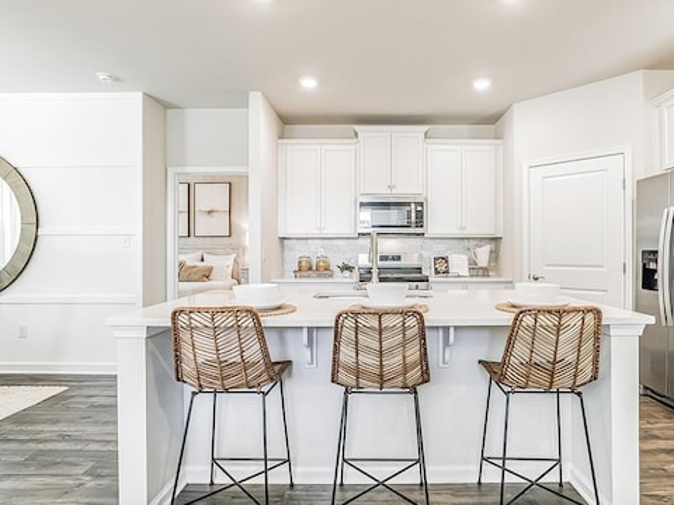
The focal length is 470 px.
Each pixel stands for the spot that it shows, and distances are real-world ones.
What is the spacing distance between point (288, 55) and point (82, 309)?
10.1 feet

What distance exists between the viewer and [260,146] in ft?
14.2

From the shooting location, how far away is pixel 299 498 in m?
2.19

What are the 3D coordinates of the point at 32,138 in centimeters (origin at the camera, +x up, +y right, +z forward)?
(107, -284, 462)

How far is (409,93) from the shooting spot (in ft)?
13.9

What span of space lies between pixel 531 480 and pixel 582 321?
916mm

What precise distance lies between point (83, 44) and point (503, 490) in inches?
149

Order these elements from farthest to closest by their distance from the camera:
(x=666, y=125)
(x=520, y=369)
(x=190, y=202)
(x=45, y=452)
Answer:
1. (x=190, y=202)
2. (x=666, y=125)
3. (x=45, y=452)
4. (x=520, y=369)

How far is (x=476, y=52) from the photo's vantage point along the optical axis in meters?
3.32

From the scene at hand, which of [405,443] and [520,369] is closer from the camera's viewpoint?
[520,369]

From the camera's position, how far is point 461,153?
491 centimetres

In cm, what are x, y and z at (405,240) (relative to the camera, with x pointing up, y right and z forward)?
(13, 77, 521)

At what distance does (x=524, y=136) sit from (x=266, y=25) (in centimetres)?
264

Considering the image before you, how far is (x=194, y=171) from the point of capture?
495 cm

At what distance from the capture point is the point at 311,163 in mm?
5011

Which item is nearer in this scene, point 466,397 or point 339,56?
point 466,397

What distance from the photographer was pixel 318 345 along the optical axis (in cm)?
231

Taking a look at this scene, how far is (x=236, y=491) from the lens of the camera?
2.29 meters

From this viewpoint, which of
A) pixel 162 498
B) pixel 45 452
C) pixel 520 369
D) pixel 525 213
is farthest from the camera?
pixel 525 213

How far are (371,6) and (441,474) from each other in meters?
2.58

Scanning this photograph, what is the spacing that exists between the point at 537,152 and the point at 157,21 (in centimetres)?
329

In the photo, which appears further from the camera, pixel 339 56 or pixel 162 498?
pixel 339 56

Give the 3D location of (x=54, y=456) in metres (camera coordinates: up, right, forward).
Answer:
(-1.13, -1.56, 2.73)
